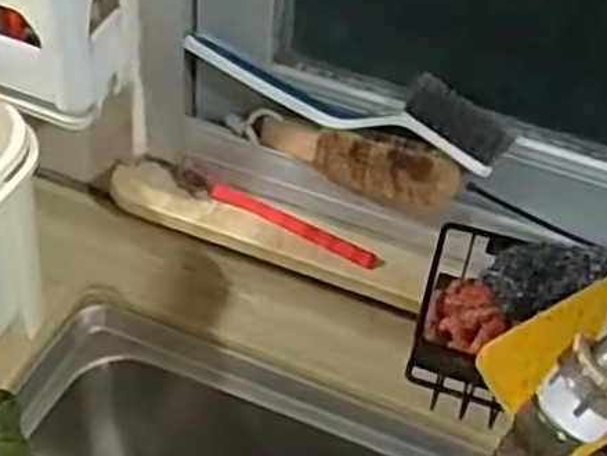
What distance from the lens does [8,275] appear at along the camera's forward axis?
2.053 ft

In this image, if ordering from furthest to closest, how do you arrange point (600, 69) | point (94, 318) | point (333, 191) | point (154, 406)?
point (154, 406)
point (94, 318)
point (333, 191)
point (600, 69)

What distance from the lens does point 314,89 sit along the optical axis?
688 mm

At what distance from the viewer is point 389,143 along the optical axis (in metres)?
0.635

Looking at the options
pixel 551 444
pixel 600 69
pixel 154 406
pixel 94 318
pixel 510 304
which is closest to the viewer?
pixel 551 444

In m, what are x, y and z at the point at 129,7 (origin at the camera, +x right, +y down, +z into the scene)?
(-0.124, -0.157, 0.616)

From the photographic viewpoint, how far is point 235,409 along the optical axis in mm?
844

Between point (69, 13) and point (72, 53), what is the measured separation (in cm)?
3.2

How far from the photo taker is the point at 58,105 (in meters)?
0.591

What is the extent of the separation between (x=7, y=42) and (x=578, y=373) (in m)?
0.431

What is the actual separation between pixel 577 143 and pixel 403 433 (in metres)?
0.259

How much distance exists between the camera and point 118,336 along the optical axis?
29.17 inches

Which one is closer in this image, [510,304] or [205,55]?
[510,304]

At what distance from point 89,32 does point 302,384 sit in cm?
33.0

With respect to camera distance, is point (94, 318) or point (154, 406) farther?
point (154, 406)

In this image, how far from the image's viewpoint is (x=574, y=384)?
32.0 cm

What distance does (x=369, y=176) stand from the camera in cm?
62.2

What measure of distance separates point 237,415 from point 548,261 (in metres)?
0.435

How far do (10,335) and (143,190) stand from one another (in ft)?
0.496

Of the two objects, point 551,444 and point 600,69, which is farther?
point 600,69

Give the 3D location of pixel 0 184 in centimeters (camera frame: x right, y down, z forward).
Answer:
(-19.4, -2.8, 55.7)

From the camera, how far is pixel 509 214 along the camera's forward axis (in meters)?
0.635

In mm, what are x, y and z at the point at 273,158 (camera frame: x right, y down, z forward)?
(-24, -55, 682)
